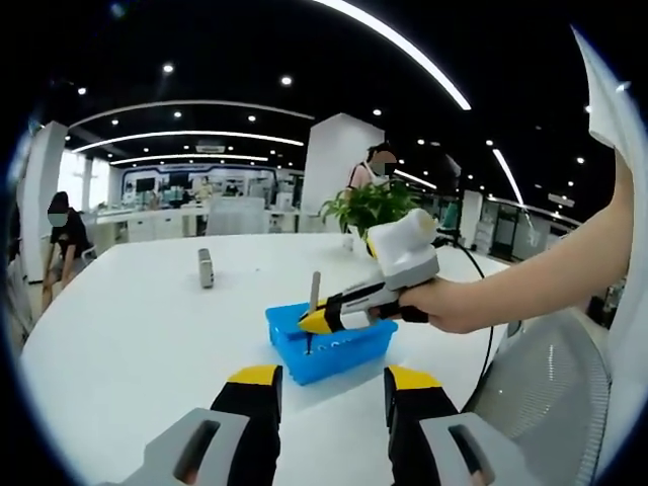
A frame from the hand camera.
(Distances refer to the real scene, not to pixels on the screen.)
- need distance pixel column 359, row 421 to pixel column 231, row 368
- approx 17.7 centimeters
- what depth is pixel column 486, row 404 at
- Around 19.6 centimeters.
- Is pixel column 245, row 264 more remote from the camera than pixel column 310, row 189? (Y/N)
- N
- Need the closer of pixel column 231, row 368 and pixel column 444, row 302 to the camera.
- pixel column 444, row 302
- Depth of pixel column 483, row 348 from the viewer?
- That's 32.4 centimeters.
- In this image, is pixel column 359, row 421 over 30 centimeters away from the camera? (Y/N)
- N
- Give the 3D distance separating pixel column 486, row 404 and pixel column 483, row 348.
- Close to 15.3 centimeters.
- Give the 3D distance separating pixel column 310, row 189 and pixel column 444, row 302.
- That's roughly 360.6 centimeters.
